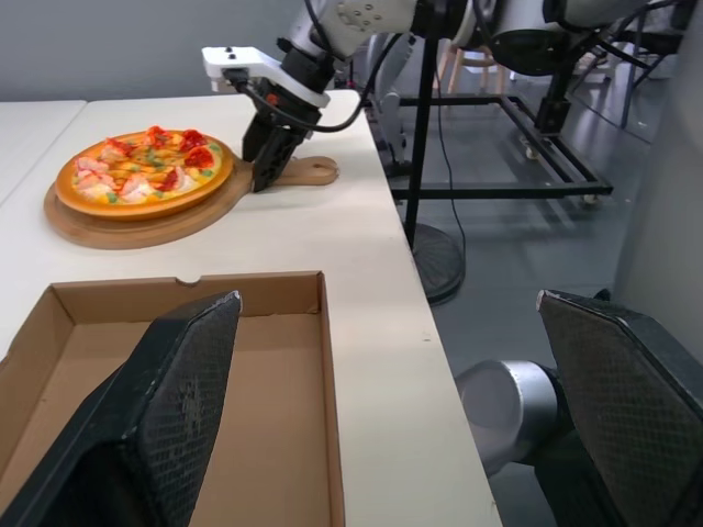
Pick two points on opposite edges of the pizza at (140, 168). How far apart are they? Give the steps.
Real size ~ 14.4 cm
Opposite edges: (72, 187), (222, 146)
Size in pixels = sqrt((222 - 72)**2 + (187 - 146)**2) = 156 px
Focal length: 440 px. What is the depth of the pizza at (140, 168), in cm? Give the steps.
Depth = focal length * real size / size in pixels = 440 * 14.4 / 156 = 40.6 cm
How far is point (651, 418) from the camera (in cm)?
6.5
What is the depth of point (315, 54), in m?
0.397
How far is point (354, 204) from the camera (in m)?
0.434
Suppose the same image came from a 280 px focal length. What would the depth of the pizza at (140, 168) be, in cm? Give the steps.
Depth = focal length * real size / size in pixels = 280 * 14.4 / 156 = 25.8 cm
